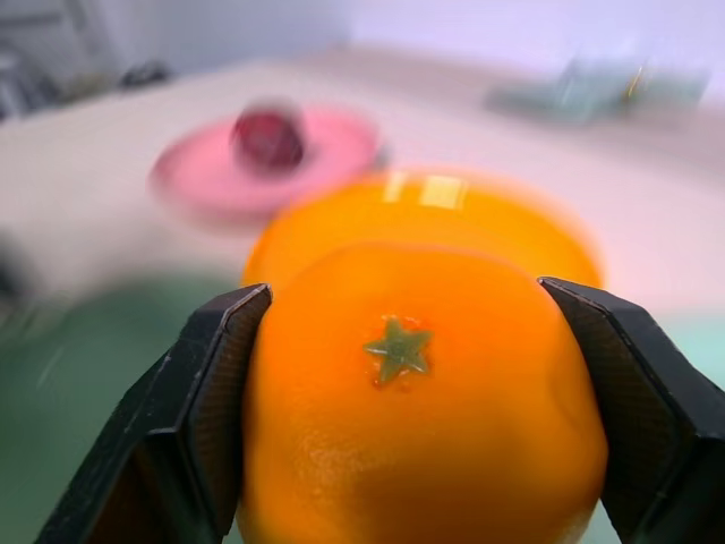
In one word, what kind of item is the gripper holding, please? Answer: Fruit
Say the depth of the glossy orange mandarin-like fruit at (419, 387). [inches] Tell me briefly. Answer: Its depth is about 2.6 inches.
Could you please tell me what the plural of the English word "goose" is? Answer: The plural of "goose" is "geese".
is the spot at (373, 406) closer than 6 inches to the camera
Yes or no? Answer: Yes
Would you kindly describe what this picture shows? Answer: A dark two-jawed gripper holds a shiny orange fruit with a green star-shaped top, in front of a blurry table with an orange rounded object, a pink dish holding a dark red round item, and a pale green item farther back.
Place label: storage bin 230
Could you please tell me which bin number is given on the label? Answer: The label gives bin number 230.
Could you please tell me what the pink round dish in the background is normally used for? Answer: A dish like that is normally used for holding or serving food.
